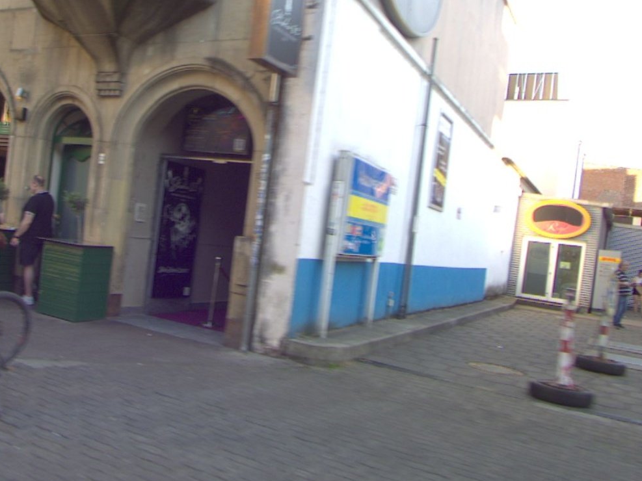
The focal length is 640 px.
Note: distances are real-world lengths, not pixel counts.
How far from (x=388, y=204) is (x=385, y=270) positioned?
1.42m

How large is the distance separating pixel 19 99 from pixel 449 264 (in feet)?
30.9

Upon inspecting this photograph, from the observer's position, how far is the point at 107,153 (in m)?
8.59

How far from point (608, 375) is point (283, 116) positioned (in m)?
5.70

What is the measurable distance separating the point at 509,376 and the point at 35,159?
7.22m

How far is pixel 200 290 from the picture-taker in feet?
35.2

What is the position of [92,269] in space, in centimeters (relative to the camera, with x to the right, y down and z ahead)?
(-299, 36, 809)

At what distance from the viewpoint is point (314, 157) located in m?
7.60

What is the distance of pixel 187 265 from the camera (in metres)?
10.0

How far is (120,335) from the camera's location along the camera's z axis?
25.0 feet

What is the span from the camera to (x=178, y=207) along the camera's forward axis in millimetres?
9607

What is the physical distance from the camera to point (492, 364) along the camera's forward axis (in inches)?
356

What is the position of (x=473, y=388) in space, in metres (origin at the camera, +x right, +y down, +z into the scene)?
(1.61, 1.54, 7.24)

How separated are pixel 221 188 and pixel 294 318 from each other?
4.19 metres

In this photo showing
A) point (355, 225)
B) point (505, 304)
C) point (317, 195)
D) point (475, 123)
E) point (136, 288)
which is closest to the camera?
point (317, 195)

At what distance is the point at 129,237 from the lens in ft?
28.8

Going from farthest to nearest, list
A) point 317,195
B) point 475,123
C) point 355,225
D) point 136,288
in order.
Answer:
1. point 475,123
2. point 136,288
3. point 355,225
4. point 317,195

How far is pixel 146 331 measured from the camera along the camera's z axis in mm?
8047

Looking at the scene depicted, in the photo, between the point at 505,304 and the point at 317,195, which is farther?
the point at 505,304

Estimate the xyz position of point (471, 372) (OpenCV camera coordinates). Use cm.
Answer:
(179, 154, 812)

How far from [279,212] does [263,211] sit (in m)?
0.19

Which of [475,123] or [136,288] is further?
[475,123]

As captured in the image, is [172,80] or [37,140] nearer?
[172,80]
